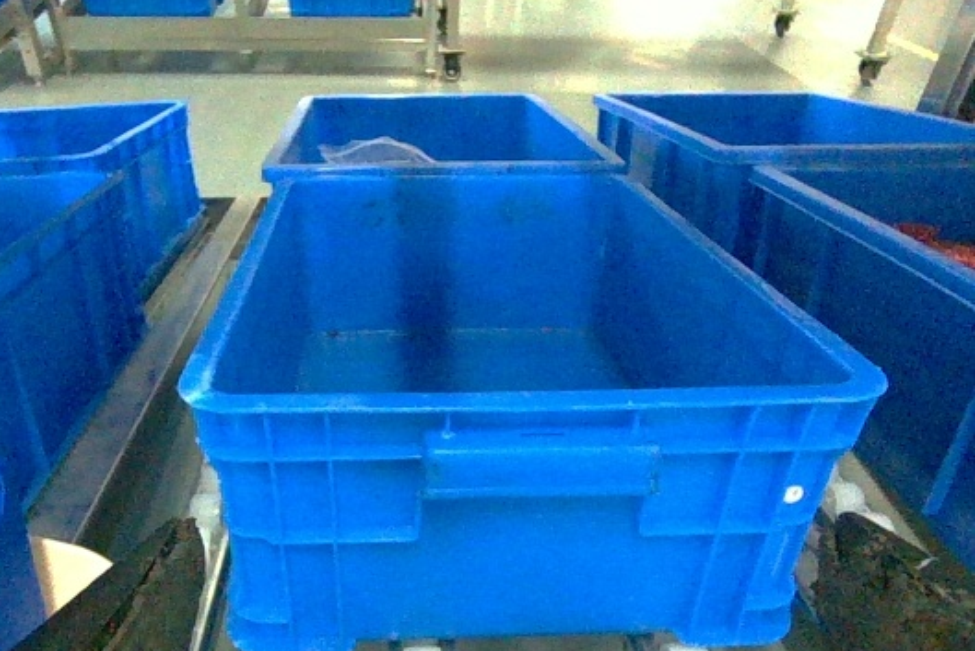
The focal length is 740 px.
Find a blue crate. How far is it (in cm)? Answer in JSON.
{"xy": [478, 423], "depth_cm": 32.4}
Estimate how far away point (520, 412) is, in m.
0.320
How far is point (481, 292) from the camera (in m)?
0.739
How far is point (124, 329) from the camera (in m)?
0.714
